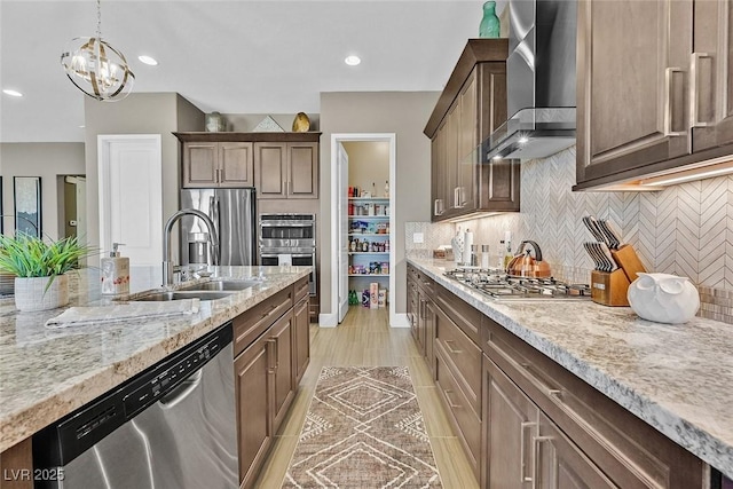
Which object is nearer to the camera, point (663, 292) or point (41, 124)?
point (663, 292)

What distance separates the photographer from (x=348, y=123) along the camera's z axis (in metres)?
4.33

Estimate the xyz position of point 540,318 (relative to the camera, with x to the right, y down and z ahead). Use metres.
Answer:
(0.55, 0.24, 1.07)

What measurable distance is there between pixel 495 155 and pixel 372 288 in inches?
141

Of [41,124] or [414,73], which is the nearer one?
[414,73]

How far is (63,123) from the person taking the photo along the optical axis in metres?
5.65

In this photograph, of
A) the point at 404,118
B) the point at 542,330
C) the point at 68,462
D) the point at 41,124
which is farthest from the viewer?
the point at 41,124

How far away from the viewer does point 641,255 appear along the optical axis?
1378 millimetres

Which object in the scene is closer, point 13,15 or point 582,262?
point 582,262

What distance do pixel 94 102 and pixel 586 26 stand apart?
5.50 m

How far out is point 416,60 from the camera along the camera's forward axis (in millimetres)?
3568

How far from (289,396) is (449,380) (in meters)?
1.00

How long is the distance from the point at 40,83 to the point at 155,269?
11.9 feet

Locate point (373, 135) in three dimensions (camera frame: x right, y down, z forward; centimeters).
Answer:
(9, -138, 430)

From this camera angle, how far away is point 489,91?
7.77 feet

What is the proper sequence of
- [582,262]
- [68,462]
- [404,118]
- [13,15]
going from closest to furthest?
[68,462] → [582,262] → [13,15] → [404,118]

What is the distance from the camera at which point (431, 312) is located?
2.64m

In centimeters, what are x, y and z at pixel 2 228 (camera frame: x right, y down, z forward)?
(-739, -33, 689)

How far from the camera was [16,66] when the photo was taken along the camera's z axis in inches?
148

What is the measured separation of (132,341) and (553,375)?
1.04m

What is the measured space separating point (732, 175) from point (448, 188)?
2.39 m

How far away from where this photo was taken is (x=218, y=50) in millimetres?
3406

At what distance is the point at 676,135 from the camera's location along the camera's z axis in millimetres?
832
